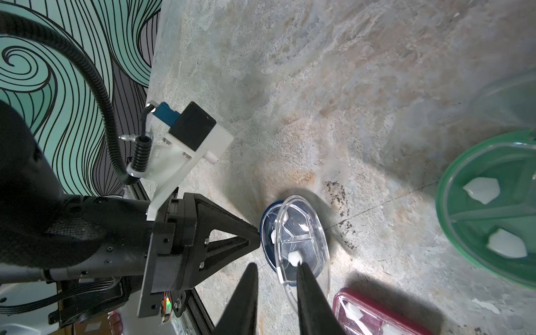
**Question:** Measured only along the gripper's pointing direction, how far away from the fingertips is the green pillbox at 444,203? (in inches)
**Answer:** Projected onto the approach axis, the distance from the fingertips to the green pillbox at 444,203 comes to 1.1 in.

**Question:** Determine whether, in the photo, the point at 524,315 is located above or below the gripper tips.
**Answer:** In the photo, the point at 524,315 is below the gripper tips.

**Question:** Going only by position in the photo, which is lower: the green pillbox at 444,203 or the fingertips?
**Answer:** In the photo, the fingertips appear lower than the green pillbox at 444,203.

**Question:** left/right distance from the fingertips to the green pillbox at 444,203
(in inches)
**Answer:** In the left-right direction, the green pillbox at 444,203 is displaced from the claw by 4.0 in to the right.

